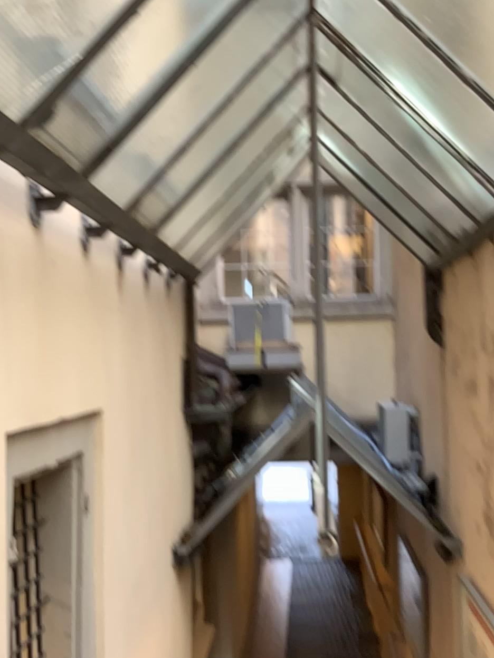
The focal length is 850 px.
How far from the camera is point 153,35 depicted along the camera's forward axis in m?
2.39

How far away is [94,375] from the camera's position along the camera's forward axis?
3.52 m

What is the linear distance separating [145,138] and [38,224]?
0.48 m

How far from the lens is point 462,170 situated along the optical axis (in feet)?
11.1

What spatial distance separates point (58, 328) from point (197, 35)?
111 centimetres

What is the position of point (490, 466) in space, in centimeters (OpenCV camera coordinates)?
(118, 67, 402)

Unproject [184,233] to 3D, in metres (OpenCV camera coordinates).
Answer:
(-0.31, -0.48, 4.37)

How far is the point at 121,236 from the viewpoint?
370 centimetres

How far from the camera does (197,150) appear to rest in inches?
140

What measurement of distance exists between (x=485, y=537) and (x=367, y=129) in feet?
6.79

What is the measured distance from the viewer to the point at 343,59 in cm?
344

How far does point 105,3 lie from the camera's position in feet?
6.84

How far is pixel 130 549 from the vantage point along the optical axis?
4.16 metres

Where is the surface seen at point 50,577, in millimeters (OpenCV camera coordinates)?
(-804, 1018, 3471)

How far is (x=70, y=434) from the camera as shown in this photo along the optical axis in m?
3.47
